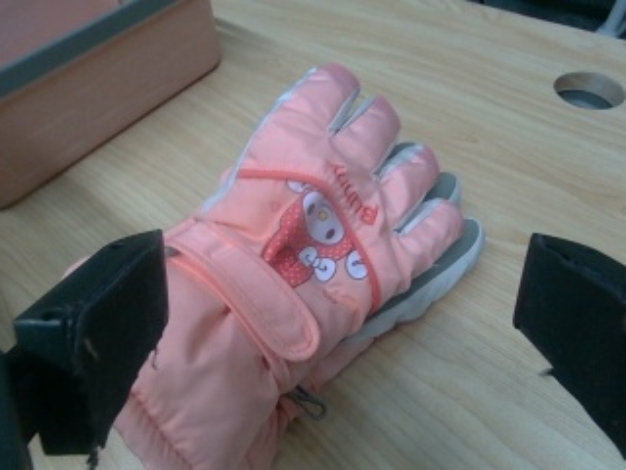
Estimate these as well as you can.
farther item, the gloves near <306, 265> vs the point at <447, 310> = The point at <447, 310>.
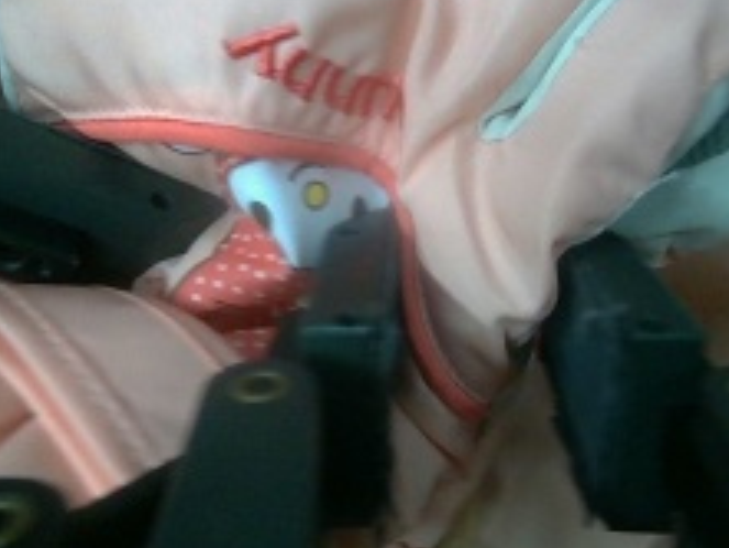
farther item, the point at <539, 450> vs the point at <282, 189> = The point at <539, 450>.
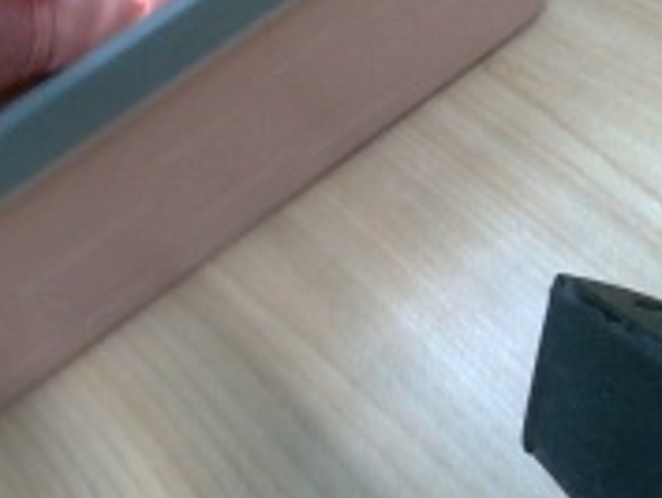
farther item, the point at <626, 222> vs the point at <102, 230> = The point at <626, 222>.
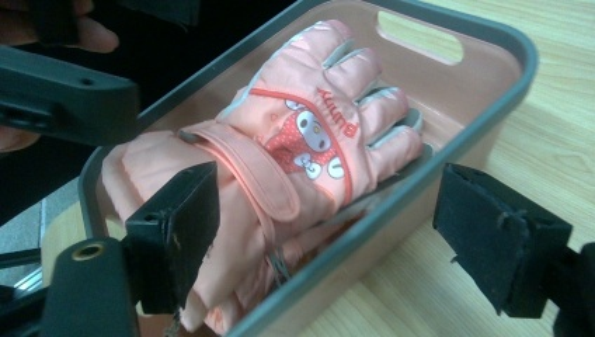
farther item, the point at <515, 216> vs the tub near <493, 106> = The tub near <493, 106>.
